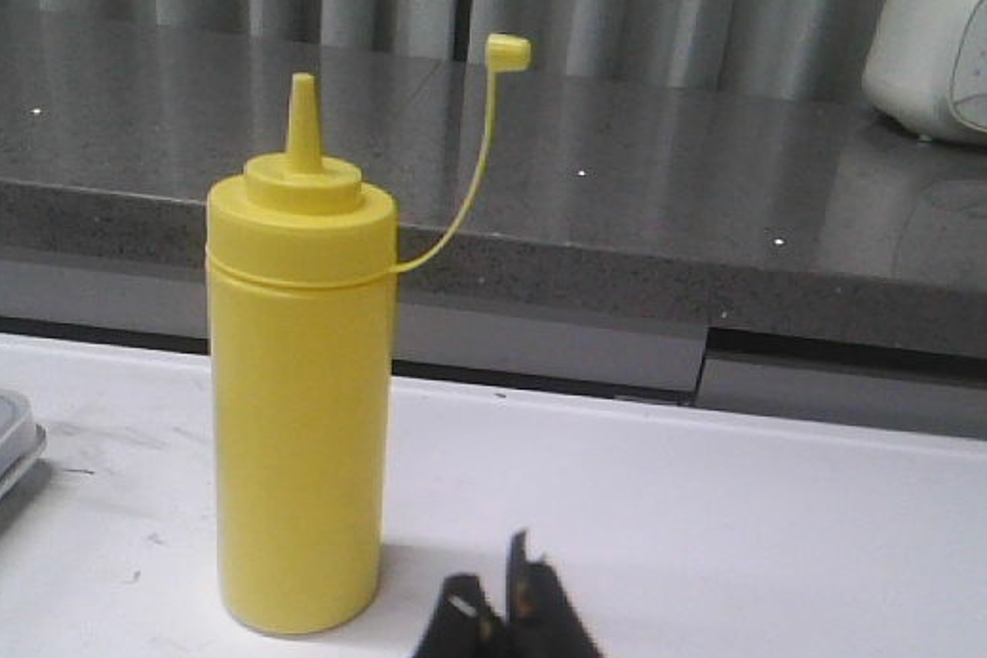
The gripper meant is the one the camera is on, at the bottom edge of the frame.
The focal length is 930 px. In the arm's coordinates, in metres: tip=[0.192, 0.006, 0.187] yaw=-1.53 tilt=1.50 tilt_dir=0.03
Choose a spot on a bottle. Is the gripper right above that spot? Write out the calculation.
Bottle: pixel (297, 411)
Where the gripper would land: below the picture
Error right in the picture ≈ -0.062 m
Error up in the picture ≈ 0.187 m
Picture right, in the arm's axes = (cos(yaw), sin(yaw)) = (cos(-1.53), sin(-1.53)) = (0.041, -0.999)
Picture up, in the arm's axes = (-sin(yaw), cos(yaw)) = (0.999, 0.041)
Move = error right * picture right + error up * picture up = -0.062 * (0.041, -0.999) + 0.187 * (0.999, 0.041) = (0.184, 0.070) m
Goal = tip + move = (0.192, 0.006) + (0.184, 0.070) = (0.376, 0.076) m
Length of the move = sqrt(0.184^2 + 0.070^2) = 0.197 m
Lined up (within 0.02 m)? 0.197 >= 0.02, so no
